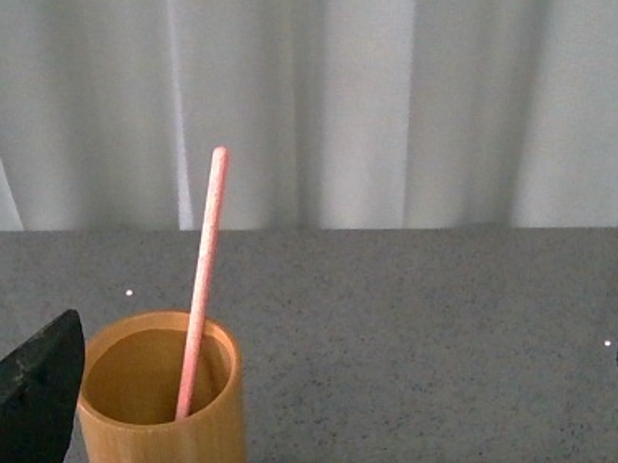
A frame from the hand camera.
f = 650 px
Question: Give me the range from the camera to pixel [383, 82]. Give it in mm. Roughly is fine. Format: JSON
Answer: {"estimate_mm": 566}

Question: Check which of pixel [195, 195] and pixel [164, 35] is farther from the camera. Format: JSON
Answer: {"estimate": "pixel [195, 195]"}

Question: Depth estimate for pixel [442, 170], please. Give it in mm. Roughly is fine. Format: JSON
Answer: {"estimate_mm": 624}

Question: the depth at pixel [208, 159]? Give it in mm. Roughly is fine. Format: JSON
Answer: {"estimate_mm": 607}

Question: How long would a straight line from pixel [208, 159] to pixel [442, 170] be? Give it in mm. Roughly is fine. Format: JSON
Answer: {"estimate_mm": 222}

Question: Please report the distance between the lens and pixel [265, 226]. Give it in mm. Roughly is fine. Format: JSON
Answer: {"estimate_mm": 665}

